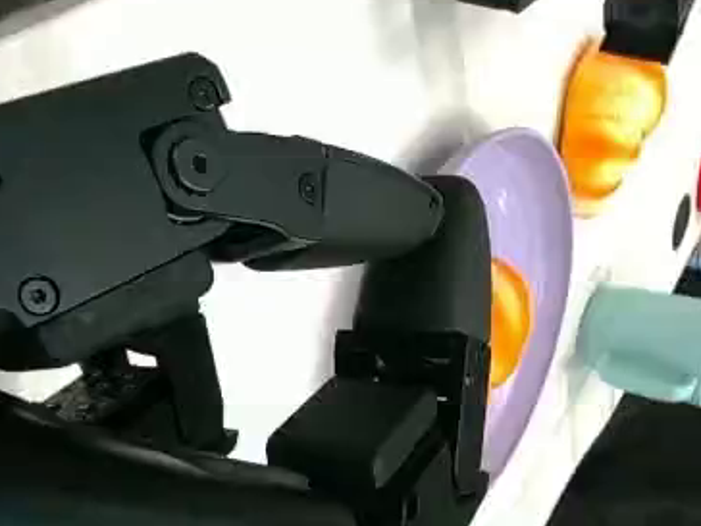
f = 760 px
Tell me which of the surface at <582, 108> and the surface at <126, 263> sits nearer to the lens.
surface at <126, 263>
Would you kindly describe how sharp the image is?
Somewhat soft and blurry.
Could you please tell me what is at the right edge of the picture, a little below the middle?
It is a pale teal, rounded object that looks like a cup.
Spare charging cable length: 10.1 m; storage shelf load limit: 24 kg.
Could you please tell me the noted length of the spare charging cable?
10.1 m
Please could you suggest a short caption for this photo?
Black robot gripper over a purple dish
What is the distance between the camera and the plate at <538, 199> in mm? Number only.
413
